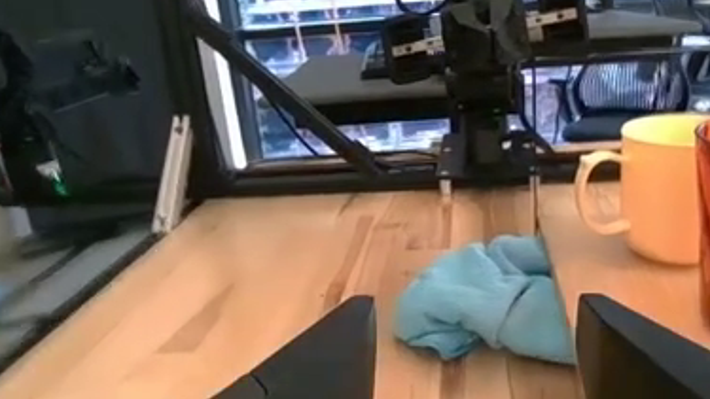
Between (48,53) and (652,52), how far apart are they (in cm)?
94.0

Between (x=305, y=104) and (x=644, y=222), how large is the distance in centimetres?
47.0

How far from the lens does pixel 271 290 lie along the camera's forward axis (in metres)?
0.546

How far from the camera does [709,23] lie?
2678 mm

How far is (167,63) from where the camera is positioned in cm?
76.7

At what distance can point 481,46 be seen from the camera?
21.55 inches

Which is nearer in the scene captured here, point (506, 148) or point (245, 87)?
point (506, 148)

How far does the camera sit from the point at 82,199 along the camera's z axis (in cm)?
86.8

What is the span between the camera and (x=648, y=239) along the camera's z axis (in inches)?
16.41

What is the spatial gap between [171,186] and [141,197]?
120mm

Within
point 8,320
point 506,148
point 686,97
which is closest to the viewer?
point 8,320

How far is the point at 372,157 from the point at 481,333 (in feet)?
1.350

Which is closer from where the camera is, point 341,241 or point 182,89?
point 341,241

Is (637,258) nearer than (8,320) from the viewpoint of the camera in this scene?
Yes

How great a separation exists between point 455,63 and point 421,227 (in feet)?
0.590

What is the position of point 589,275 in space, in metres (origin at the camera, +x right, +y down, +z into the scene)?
(0.167, 0.054, 0.416)

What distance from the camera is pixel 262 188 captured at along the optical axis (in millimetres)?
812

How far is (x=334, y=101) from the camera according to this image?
1111 mm

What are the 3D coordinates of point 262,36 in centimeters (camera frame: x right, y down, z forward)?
(-56.7, -102.3, 395.5)

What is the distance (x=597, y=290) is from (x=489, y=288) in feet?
0.240

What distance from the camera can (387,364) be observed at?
0.415 metres

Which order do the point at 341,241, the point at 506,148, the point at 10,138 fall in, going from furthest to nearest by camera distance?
the point at 10,138
the point at 506,148
the point at 341,241

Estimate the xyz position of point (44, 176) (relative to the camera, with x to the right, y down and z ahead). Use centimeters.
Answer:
(-41.1, -3.0, 86.8)
